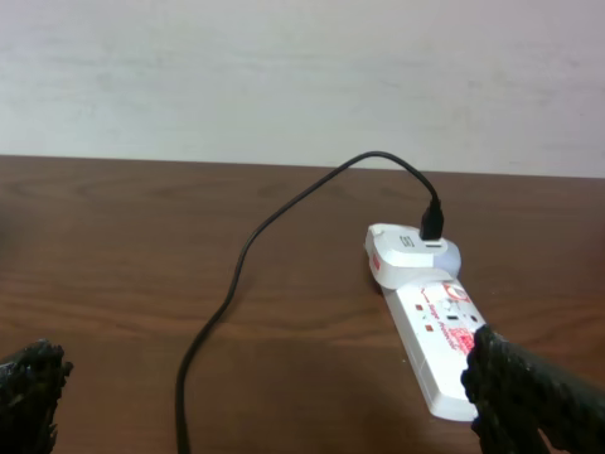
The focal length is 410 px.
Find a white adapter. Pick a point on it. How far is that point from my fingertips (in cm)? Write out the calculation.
Where the fingertips would meet: pixel (252, 375), depth ≈ 9.5 cm
White adapter: pixel (415, 265), depth ≈ 32.9 cm
Ahead = object depth − fingertip depth = 32.9 − 9.5 = 23.4 cm
Right of the fingertips ≈ 13.1 cm
Down from the fingertips ≈ -0.2 cm
Distance = √(ahead² + right² + down²) = √(23.4² + 13.1² + (-0.2)²) = 26.8 cm
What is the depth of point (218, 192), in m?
0.537
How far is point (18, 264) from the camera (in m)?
0.394
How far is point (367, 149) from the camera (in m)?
0.609
